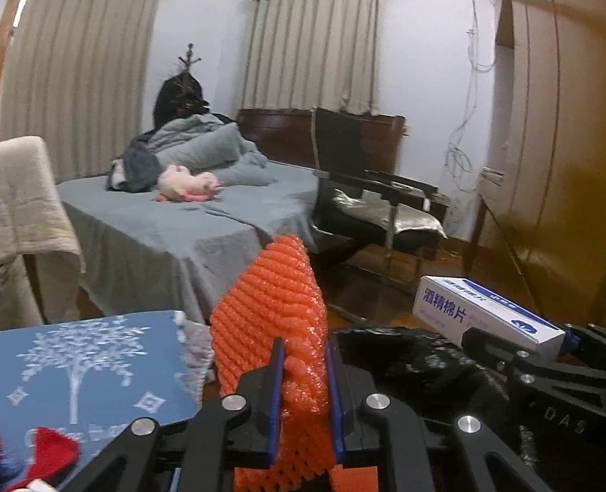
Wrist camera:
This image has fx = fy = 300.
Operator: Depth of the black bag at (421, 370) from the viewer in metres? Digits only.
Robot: 0.342
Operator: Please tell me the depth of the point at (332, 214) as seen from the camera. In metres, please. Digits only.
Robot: 1.340
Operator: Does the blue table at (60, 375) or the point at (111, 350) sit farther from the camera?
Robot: point at (111, 350)
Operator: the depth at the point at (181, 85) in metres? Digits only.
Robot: 2.532
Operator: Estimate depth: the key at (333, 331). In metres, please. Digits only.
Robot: No key in view.
